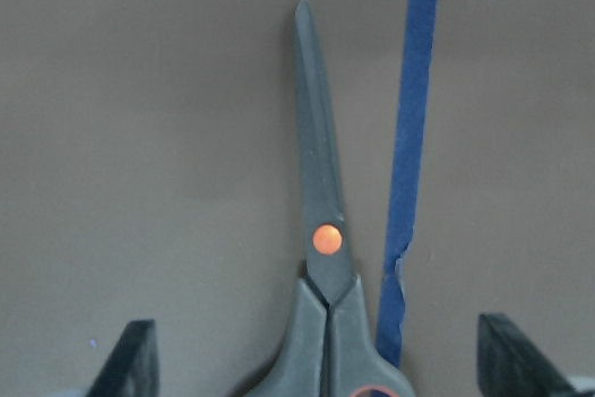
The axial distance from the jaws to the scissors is 27 mm.
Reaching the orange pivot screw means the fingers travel 6 mm to the right, 22 mm up and 24 mm forward.
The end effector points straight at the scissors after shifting 8 mm to the right and 25 mm down.
